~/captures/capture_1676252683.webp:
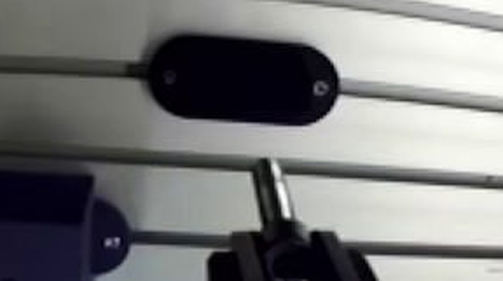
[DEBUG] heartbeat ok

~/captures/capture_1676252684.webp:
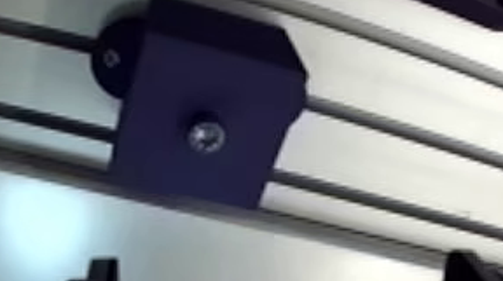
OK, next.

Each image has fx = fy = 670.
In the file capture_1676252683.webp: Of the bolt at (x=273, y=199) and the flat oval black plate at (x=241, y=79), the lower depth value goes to the bolt.
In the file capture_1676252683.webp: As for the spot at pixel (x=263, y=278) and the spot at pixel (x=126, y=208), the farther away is the spot at pixel (x=126, y=208).
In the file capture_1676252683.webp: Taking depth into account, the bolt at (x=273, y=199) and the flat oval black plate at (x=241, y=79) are one hundred seventy-six millimetres apart.
